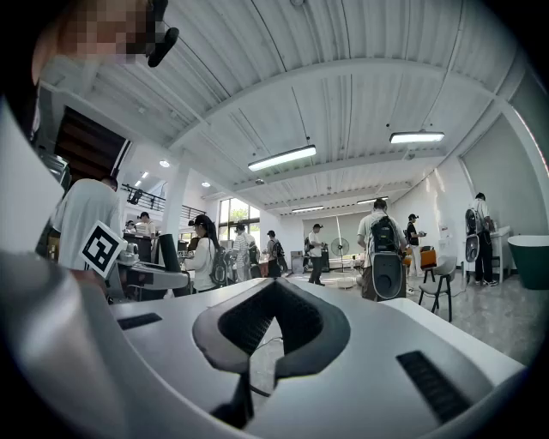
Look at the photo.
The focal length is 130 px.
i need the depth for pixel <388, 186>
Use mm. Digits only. 3657
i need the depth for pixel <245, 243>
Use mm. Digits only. 2456
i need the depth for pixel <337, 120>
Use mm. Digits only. 1646
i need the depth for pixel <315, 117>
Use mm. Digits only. 1638
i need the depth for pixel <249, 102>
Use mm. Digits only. 1249
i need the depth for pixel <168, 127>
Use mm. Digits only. 1492
